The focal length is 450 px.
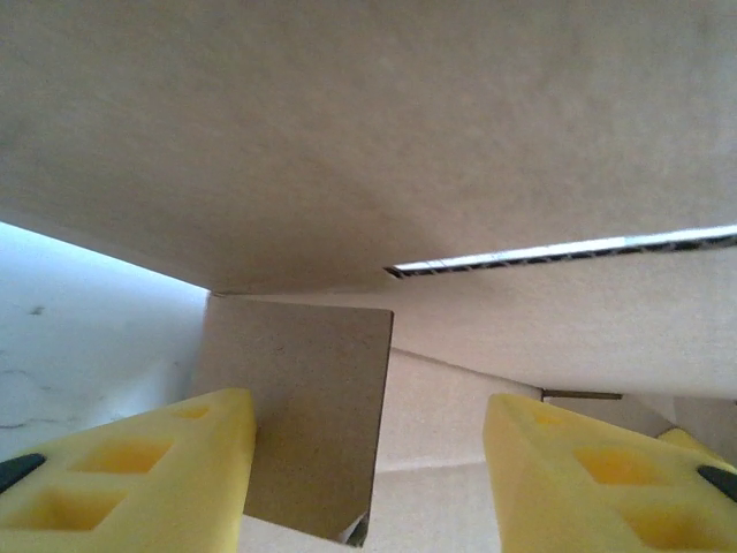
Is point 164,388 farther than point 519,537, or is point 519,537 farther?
point 164,388

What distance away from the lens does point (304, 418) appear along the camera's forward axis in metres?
0.093

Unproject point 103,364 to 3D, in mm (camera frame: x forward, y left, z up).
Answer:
(96, 57, -19)

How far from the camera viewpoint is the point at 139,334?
0.336 ft

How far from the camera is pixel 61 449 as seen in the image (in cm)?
6.7

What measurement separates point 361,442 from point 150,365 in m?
0.053

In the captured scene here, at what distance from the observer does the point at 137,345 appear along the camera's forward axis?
0.335 feet

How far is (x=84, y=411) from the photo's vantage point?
0.092 metres

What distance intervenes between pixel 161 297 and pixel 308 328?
3.7 centimetres

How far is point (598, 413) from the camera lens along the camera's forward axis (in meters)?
0.303

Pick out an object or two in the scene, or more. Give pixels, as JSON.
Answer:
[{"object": "overhanging panel", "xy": [369, 138]}]

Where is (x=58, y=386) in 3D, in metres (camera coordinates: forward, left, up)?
(0.089, 0.062, -0.022)

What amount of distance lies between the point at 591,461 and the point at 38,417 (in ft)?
0.327

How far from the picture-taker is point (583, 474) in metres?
0.063

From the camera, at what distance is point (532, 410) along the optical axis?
8.2cm

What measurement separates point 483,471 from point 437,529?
2.05 inches

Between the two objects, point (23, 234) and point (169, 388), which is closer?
point (23, 234)

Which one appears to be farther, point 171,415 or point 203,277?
point 203,277
